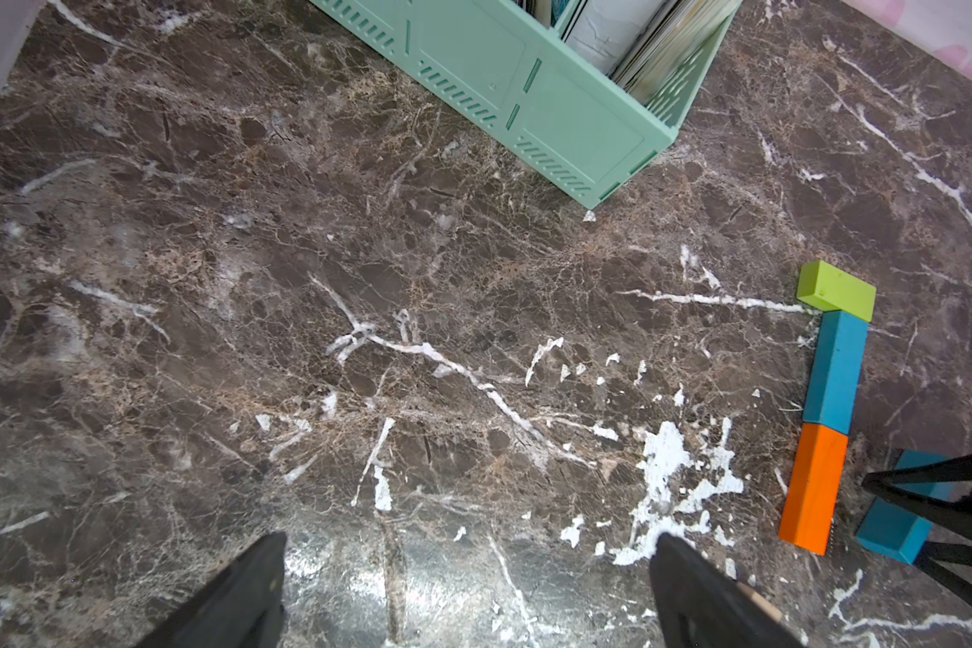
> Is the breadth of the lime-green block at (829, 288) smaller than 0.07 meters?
Yep.
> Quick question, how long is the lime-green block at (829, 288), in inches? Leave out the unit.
2.5
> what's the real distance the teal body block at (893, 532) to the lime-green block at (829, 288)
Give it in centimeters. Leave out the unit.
17.4
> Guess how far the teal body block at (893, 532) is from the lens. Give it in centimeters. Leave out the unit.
27.7
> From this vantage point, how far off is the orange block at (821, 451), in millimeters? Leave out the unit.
296
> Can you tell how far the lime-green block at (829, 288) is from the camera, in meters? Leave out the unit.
0.310
